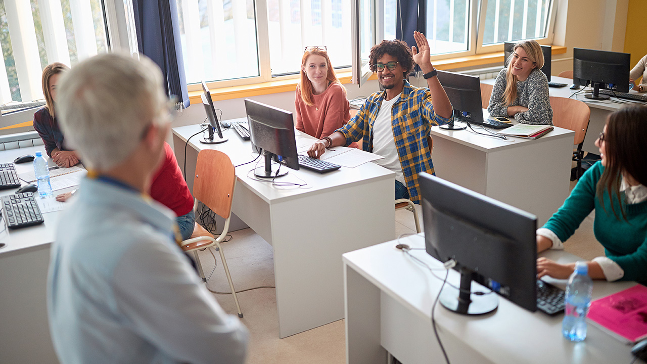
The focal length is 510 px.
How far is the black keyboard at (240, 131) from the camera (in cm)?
348.8
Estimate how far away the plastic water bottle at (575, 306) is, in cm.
131.2
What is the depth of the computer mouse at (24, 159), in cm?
302.5
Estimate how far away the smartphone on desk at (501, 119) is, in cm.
352.3
